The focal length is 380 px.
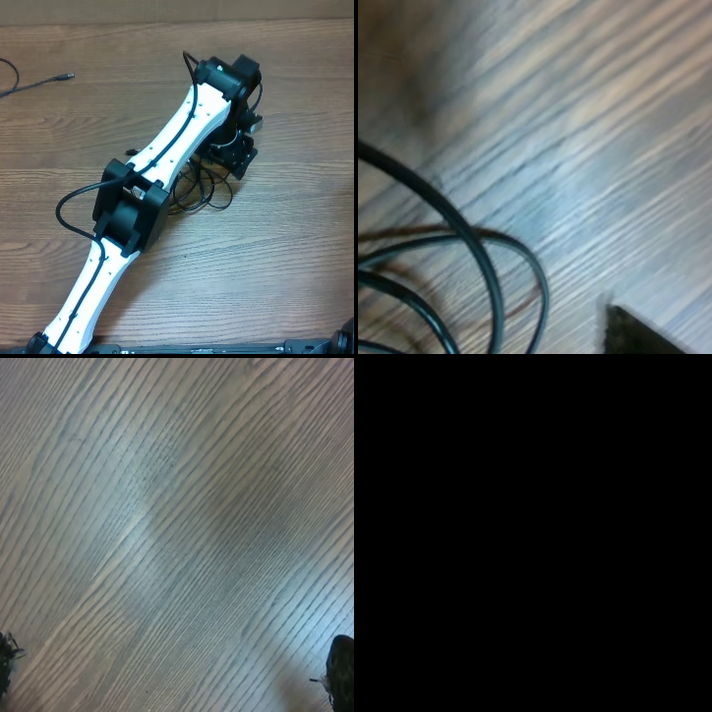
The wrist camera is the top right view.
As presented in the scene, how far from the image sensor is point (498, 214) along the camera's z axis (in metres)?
0.134

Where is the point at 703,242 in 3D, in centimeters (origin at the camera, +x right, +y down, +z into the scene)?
(7.7, 3.1, 18.7)

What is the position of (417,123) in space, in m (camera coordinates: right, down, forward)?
(-0.035, -0.015, 0.107)

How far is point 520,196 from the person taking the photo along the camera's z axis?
134 millimetres

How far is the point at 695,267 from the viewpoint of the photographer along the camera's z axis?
0.640ft

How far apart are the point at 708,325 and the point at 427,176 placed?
194 millimetres

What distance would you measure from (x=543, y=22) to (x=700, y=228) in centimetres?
12.2

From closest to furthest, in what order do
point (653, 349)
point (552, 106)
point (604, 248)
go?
point (653, 349)
point (552, 106)
point (604, 248)

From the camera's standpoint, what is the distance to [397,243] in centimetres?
12.3

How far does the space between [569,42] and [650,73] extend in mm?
32

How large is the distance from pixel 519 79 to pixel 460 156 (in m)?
0.029

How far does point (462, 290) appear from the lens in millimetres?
145

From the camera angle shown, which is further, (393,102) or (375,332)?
(375,332)

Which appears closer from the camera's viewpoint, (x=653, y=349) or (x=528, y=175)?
(x=653, y=349)

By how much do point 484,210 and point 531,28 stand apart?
0.060 m

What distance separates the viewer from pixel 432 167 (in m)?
0.115

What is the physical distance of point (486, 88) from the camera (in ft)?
0.362

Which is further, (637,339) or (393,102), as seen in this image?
(393,102)

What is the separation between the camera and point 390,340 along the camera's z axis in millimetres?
143

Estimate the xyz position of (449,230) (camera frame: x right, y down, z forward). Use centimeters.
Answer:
(-3.0, 1.8, 12.9)

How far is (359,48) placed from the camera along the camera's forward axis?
92 millimetres

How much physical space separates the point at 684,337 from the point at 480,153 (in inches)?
6.97

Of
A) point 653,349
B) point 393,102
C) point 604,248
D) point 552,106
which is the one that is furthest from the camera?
point 604,248
